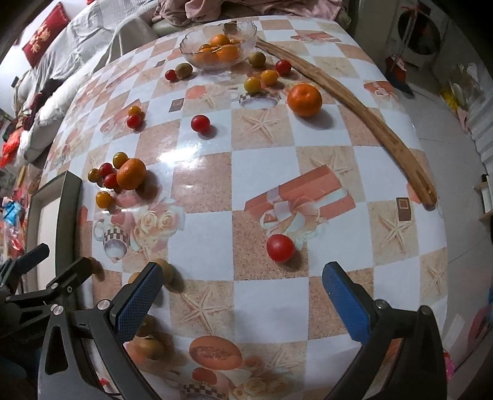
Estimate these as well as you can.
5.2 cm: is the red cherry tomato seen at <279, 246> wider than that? no
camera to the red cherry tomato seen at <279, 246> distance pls The red cherry tomato seen at <279, 246> sits about 14.3 cm away.
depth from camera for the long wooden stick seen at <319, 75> It's about 19.0 cm away.
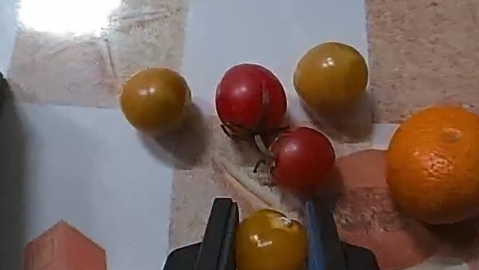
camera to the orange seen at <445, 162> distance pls The orange seen at <445, 162> sits about 11.8 cm away.
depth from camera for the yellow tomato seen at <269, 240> It's about 11.1 cm away.
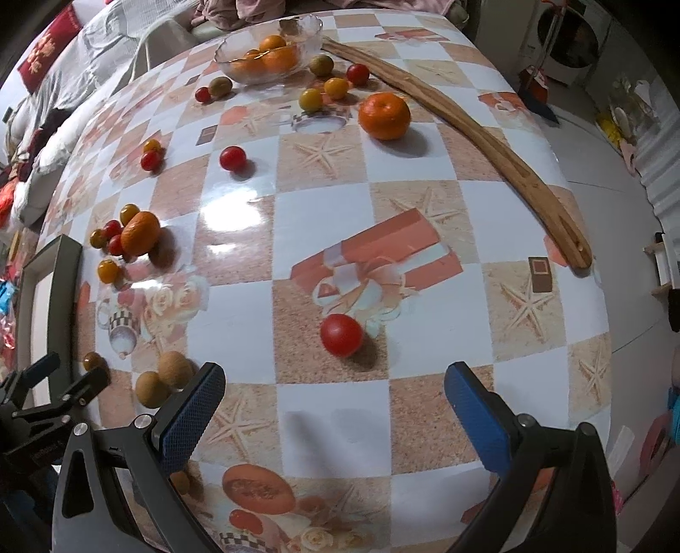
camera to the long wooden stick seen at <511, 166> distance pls The long wooden stick seen at <511, 166> sits about 14.6 cm away.
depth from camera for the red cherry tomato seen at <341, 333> It's about 13.0 cm away.
